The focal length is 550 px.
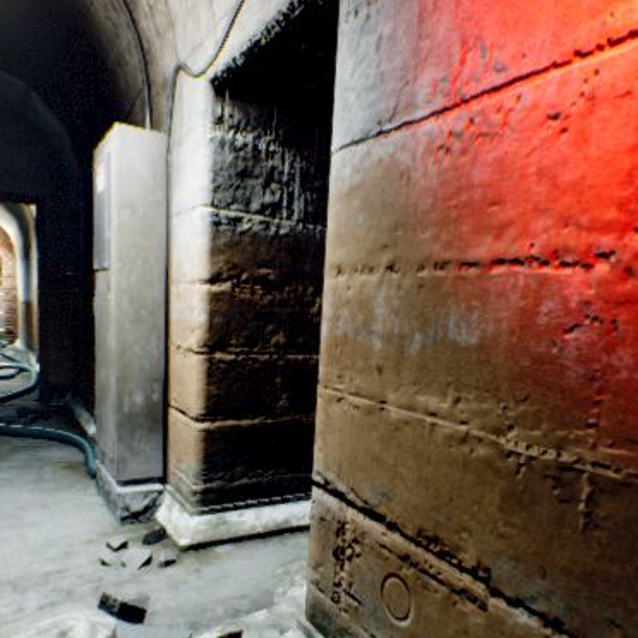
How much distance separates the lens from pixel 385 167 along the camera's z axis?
144 centimetres

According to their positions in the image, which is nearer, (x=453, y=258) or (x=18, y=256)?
(x=453, y=258)

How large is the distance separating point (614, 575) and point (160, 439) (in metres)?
2.45

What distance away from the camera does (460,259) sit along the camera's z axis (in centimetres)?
120

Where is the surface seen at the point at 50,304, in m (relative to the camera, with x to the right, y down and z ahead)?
(-2.91, -0.11, 6.01)

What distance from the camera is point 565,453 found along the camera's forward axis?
37.3 inches

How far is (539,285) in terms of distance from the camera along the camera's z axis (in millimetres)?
1026

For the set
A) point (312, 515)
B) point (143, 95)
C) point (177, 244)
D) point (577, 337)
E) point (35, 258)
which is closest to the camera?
point (577, 337)

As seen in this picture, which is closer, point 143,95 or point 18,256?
point 143,95

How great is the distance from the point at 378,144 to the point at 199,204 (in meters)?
1.32

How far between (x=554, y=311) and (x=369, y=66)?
87cm

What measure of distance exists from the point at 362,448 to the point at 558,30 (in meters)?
0.98

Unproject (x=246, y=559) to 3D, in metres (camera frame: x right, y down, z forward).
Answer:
(-0.34, 1.13, 2.41)

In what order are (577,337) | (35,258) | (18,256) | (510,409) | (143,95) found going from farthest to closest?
(18,256) > (35,258) > (143,95) > (510,409) > (577,337)

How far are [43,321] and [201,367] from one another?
4.13 m

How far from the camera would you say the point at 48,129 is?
561 cm

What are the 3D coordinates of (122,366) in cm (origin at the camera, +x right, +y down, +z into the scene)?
(-100, 26, 278)

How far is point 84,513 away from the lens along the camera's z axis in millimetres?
2871

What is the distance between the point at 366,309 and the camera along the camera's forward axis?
4.83ft

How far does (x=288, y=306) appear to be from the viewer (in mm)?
2834

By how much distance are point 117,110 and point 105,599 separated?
3183mm

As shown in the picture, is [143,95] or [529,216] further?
[143,95]

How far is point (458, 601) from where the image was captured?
112cm
